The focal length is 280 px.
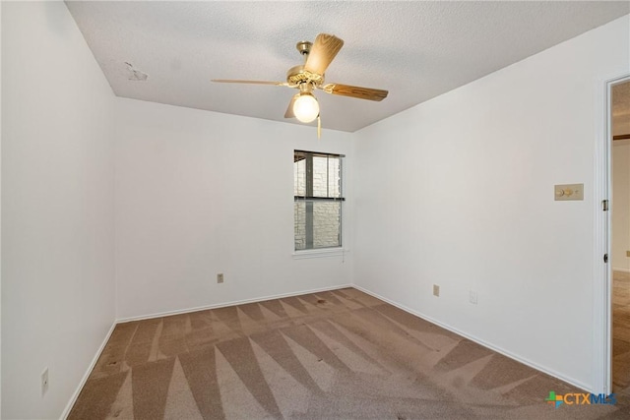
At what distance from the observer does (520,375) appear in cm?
205

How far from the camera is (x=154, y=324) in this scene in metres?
2.95

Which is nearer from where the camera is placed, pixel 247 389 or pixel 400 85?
pixel 247 389

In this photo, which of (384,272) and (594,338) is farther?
(384,272)

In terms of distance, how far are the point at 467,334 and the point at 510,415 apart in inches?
40.4

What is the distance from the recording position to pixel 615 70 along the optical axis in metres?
1.74

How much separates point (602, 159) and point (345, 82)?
1.97 m

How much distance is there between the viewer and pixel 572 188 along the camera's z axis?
1.93 meters

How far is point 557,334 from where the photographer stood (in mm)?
2014

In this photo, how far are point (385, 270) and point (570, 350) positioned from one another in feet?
6.40

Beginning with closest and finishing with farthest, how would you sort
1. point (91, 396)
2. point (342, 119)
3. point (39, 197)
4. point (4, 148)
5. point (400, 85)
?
point (4, 148), point (39, 197), point (91, 396), point (400, 85), point (342, 119)

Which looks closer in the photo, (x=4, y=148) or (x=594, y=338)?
(x=4, y=148)

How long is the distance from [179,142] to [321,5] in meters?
2.32

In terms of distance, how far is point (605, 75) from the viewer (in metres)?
1.78

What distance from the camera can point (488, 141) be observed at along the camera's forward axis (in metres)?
2.45

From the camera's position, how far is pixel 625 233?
4.97 meters

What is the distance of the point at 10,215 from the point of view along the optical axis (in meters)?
1.14

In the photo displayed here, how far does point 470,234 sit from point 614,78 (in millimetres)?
1451

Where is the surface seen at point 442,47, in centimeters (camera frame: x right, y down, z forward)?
(94, -120, 204)

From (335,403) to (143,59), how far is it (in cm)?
289

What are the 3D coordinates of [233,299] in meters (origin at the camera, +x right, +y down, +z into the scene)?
(-1.04, 1.15, 3.53)

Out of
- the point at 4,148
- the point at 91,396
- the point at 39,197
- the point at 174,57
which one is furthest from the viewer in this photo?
the point at 174,57

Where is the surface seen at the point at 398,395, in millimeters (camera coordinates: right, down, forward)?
(551, 1233, 1824)
